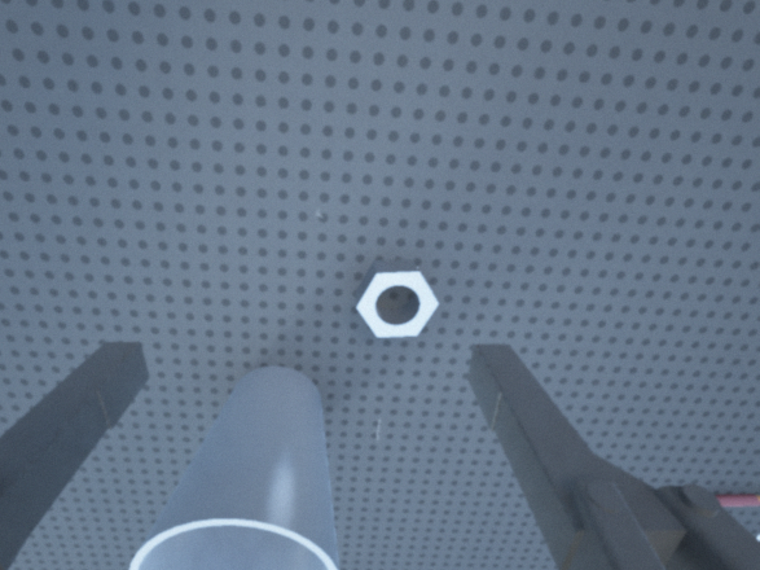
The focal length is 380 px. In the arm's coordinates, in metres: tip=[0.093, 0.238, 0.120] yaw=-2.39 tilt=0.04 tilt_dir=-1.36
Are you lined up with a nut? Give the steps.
Nut: at (402, 315)
Where the gripper would land: (323, 238)
Gap right in the picture ≈ 0.045 m
Gap up in the picture ≈ -0.044 m
Picture right, in the arm's axes = (cos(yaw), sin(yaw)) = (cos(-2.39), sin(-2.39)) = (-0.731, -0.683)
Picture up, in the arm's axes = (-sin(yaw), cos(yaw)) = (0.683, -0.731)
Move = gap right × picture right + gap up × picture up = 0.045 × (-0.731, -0.683) + (-0.044) × (0.683, -0.731) = (-0.063, 0.001) m
Goal = tip + move = (0.093, 0.238) + (-0.063, 0.001) = (0.030, 0.239) m
Distance to move = √((-0.063)² + 0.001²) = 0.063 m
Lined up (within 0.02 m)? 0.063 ≥ 0.02, so no
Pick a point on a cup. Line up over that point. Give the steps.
Cup: at (254, 487)
Where the gripper would land: (323, 238)
Gap right in the picture ≈ -0.026 m
Gap up in the picture ≈ -0.076 m
Picture right, in the arm's axes = (cos(yaw), sin(yaw)) = (cos(-2.39), sin(-2.39)) = (-0.731, -0.683)
Picture up, in the arm's axes = (-sin(yaw), cos(yaw)) = (0.683, -0.731)
Move = gap right × picture right + gap up × picture up = -0.026 × (-0.731, -0.683) + (-0.076) × (0.683, -0.731) = (-0.033, 0.073) m
Goal = tip + move = (0.093, 0.238) + (-0.033, 0.073) = (0.060, 0.311) m
Distance to move = √((-0.033)² + 0.073²) = 0.080 m
Lined up before the move (within 0.02 m)? 0.080 ≥ 0.02, so no
